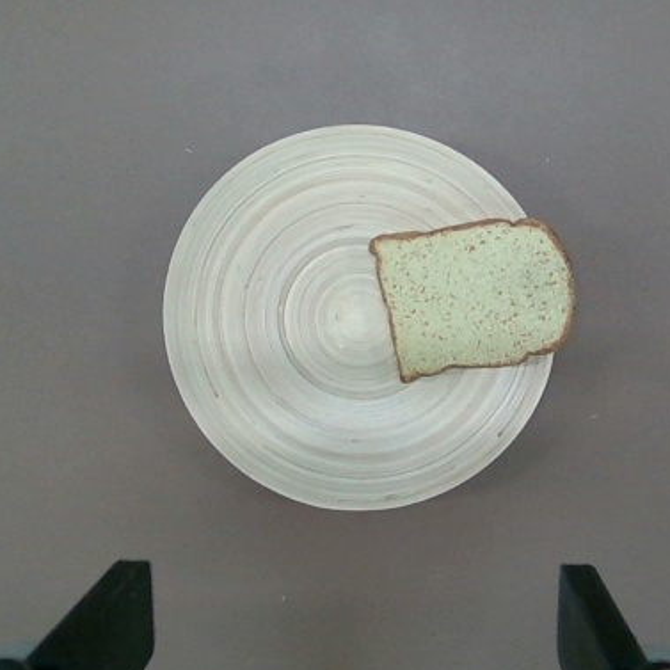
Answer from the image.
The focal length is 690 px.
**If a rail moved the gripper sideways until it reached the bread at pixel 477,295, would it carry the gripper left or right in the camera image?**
right

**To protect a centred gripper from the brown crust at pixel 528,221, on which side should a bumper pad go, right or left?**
right

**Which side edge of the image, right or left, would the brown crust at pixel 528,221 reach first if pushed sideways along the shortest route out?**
right

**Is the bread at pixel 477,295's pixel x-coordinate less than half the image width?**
no

